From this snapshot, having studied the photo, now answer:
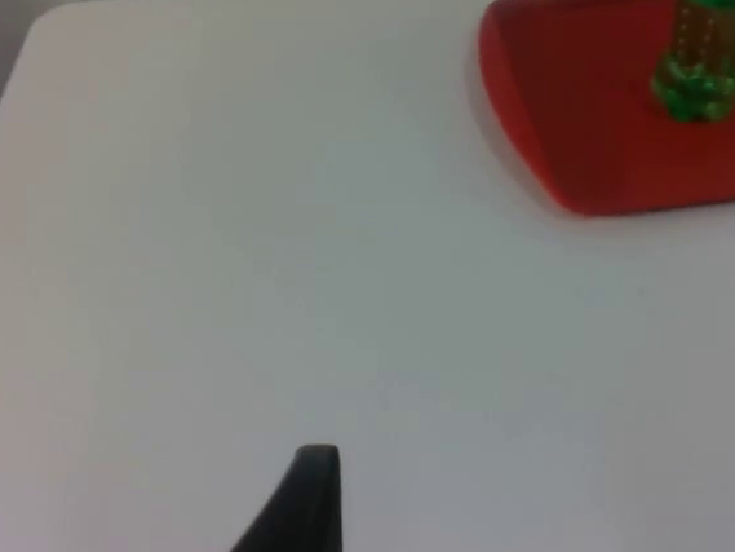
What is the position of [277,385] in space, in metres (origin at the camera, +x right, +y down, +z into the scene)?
(-0.053, 0.064, 0.462)

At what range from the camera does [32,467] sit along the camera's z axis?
0.436 meters

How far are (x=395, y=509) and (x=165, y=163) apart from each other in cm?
31.8

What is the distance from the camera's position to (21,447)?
1.456 ft

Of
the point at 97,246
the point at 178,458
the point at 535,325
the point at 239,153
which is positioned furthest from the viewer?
the point at 239,153

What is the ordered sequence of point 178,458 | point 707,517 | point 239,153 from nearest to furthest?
1. point 707,517
2. point 178,458
3. point 239,153

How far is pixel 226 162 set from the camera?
0.588 m

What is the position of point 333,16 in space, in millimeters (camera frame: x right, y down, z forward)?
(-30, -229, 702)

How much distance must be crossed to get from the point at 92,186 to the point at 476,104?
294mm

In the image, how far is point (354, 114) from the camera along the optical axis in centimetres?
61.5

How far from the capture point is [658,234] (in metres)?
0.521

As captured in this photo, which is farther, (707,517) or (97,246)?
(97,246)

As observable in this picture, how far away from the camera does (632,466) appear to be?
42.0cm

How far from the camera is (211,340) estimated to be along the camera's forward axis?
1.591 ft

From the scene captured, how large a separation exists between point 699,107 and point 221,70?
0.371 meters

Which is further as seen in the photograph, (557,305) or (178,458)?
(557,305)

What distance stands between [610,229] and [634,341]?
0.090 meters

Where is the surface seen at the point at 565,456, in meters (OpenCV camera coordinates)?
(0.105, 0.097, 0.425)

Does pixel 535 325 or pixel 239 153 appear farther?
pixel 239 153

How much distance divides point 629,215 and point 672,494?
0.648 feet

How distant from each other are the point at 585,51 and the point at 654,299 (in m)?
0.249

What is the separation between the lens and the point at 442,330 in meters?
0.481

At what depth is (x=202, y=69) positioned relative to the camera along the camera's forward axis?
662 millimetres
